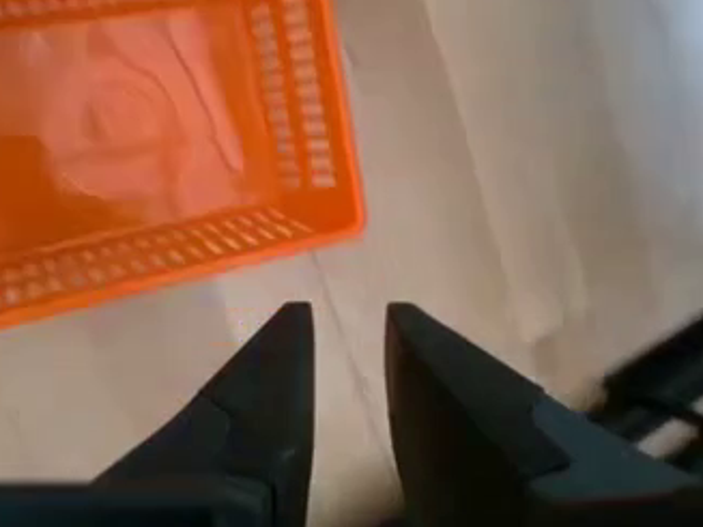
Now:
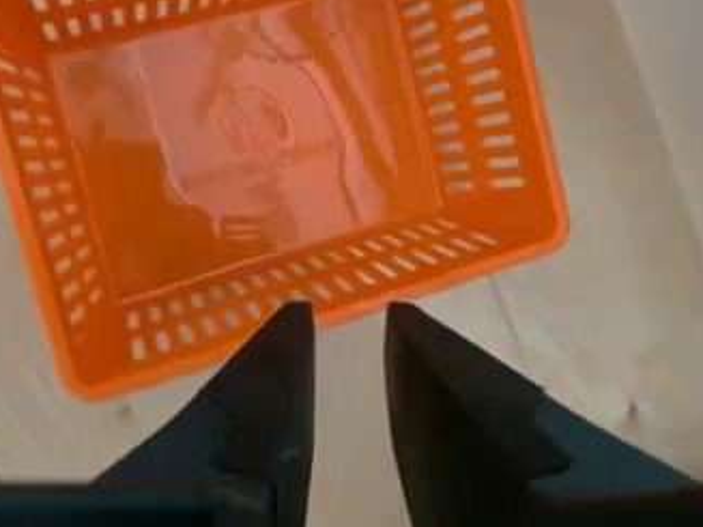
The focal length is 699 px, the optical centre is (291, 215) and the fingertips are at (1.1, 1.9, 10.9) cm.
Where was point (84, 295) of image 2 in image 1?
out of view
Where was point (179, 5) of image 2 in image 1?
[50, 5]
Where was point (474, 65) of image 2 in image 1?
[302, 80]
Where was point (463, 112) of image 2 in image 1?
[293, 120]
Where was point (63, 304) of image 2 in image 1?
out of view
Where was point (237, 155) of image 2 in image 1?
[97, 138]
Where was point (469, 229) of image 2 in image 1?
[291, 217]
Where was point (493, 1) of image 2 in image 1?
[317, 29]
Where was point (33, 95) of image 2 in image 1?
out of view
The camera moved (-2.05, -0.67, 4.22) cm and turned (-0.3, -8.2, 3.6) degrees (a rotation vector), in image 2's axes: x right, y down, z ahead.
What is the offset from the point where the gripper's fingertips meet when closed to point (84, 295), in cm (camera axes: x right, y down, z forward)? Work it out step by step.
In image 1: out of view, so can't triangulate
Estimated depth ≈ 20.4 cm
Right of the camera = (x − centre x) × depth ÷ focal length = (84 − 291) × 20.4 ÷ 699 = -6.0 cm
Down from the camera = (y − centre y) × depth ÷ focal length = (295 − 215) × 20.4 ÷ 699 = 2.3 cm
From the fingertips = (right, down, depth) − fingertips = (-6.0, 2.3, 20.4) − (1.1, 1.9, 10.9) = (-7.1, 0.4, 9.5) cm
Between the fingers? no
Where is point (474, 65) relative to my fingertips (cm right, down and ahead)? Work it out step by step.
In image 1: (302, 80)
Lens distortion: small
With the camera's turn undone = (302, 80) rotated by (0.3, 8.2, -3.6) degrees = (394, 71)
Disparity in x = 394 − 474 = -80 px
Pixels from centre = 394 − 291 = 103 px
Depth = (focal length × move right − pixels from centre × move ahead) ÷ disparity = (699 × (-2.05) − 103 × 4.22) ÷ (-80) = (-1432.95 − 434.66) ÷ (-80) = -1867.61 ÷ (-80) = 23.3 cm
Right of the camera = (x − centre x) × depth ÷ focal length = (474 − 291) × 23.3 ÷ 699 = 6.1 cm
Down from the camera = (y − centre y) × depth ÷ focal length = (65 − 215) × 23.3 ÷ 699 = -5.0 cm
From the fingertips = (right, down, depth) − fingertips = (6.1, -5.0, 23.3) − (1.1, 1.9, 10.9) = (5.0, -6.9, 12.4) cm
Between the fingers? no
